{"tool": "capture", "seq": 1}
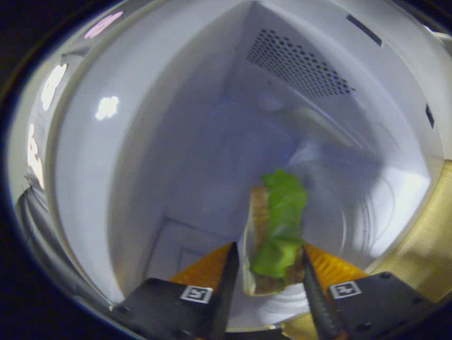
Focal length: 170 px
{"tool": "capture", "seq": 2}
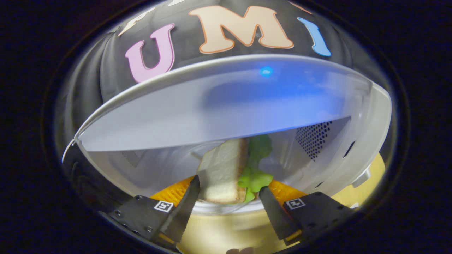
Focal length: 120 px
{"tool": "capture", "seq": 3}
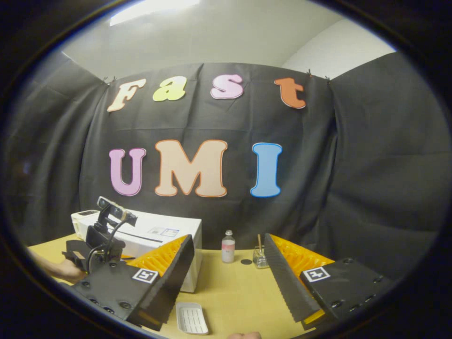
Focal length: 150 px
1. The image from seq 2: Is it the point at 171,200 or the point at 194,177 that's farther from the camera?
the point at 194,177
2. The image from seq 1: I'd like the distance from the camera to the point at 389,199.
approx. 3.6 inches
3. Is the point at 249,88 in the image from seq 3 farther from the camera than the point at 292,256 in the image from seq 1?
yes
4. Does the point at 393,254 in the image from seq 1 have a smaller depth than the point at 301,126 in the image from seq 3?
yes
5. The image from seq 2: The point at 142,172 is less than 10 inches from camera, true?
yes
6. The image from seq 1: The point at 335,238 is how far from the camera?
approx. 4.9 inches
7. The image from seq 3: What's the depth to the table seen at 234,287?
approx. 15.6 inches
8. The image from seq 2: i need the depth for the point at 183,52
approx. 11.9 inches
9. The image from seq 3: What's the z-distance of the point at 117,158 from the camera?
approx. 29.1 inches
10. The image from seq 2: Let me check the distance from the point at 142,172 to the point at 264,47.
approx. 21.2 inches
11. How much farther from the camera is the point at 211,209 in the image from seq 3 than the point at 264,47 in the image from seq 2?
16.8 inches
